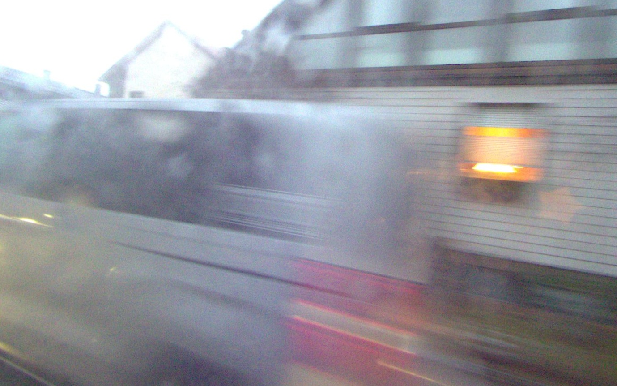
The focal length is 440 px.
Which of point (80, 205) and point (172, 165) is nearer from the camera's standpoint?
point (172, 165)

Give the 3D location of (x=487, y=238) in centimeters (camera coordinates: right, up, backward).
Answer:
(284, -69, -728)

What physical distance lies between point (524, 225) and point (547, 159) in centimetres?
102

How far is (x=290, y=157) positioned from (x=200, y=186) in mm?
417

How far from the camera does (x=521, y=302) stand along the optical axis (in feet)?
22.9

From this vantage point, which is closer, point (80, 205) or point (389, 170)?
point (389, 170)

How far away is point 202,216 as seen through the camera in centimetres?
197

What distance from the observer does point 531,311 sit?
272 inches

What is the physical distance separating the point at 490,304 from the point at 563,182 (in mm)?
2093

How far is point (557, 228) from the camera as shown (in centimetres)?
688

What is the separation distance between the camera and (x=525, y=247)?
23.1 ft

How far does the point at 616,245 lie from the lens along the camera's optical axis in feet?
21.4

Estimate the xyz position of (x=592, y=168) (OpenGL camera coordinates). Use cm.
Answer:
(330, 27, -542)

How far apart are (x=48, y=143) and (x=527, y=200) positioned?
6584mm

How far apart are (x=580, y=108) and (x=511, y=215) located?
178 centimetres

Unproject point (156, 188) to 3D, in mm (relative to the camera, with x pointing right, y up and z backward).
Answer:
(-703, 19, -1981)

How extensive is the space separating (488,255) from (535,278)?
71cm

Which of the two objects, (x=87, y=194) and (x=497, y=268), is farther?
(x=497, y=268)

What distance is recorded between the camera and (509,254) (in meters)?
7.13

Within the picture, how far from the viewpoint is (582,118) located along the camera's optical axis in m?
6.75

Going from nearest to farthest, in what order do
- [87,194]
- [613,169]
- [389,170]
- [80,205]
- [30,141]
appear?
1. [389,170]
2. [87,194]
3. [80,205]
4. [30,141]
5. [613,169]

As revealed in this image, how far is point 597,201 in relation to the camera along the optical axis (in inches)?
262

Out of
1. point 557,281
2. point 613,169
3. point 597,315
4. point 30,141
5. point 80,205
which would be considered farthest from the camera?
point 613,169
